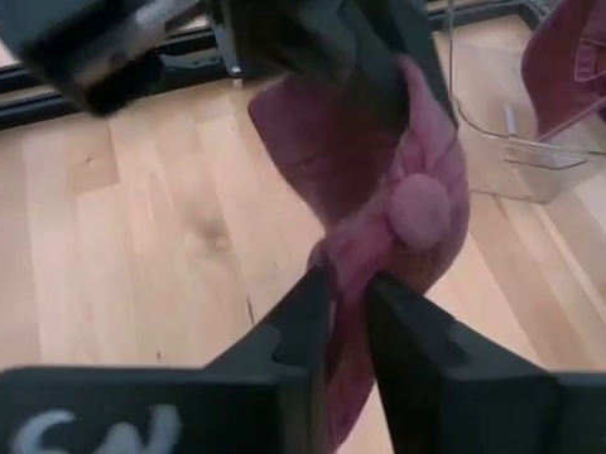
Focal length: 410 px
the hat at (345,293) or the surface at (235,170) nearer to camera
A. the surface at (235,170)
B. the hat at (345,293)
B. the hat at (345,293)

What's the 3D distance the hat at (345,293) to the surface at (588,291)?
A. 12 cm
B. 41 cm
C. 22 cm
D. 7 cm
B. 41 cm

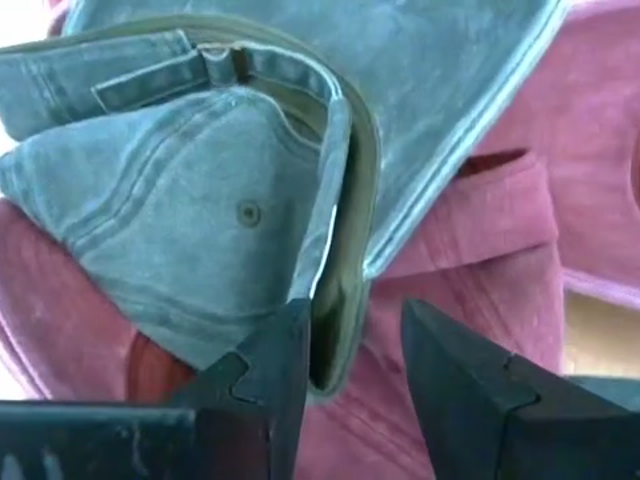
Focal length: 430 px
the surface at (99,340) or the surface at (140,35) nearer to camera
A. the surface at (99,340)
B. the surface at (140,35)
A. the surface at (99,340)

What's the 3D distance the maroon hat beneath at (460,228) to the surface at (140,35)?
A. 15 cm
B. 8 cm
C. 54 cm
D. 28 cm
A. 15 cm

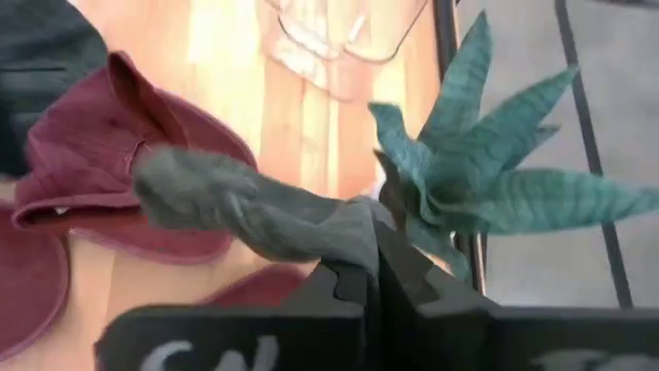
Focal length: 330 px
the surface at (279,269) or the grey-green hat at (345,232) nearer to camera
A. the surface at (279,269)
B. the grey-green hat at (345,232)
B. the grey-green hat at (345,232)

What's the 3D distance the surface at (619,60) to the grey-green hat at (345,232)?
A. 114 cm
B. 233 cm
B. 233 cm

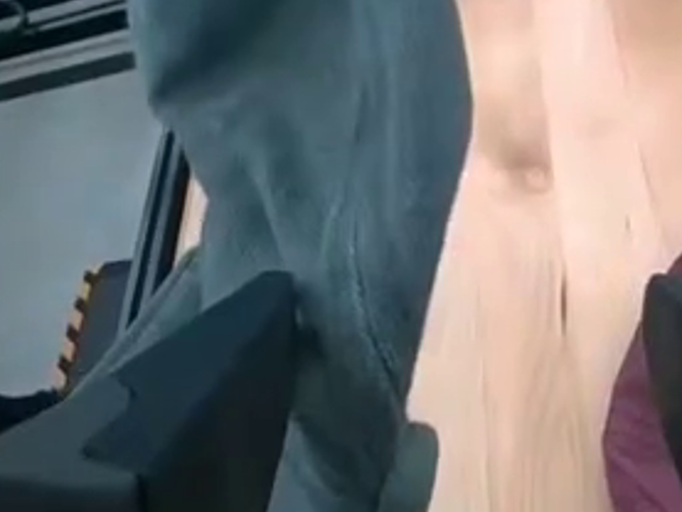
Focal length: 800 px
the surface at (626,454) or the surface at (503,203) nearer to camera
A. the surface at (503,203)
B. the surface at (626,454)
B. the surface at (626,454)

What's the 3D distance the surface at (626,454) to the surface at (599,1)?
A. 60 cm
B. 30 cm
B. 30 cm

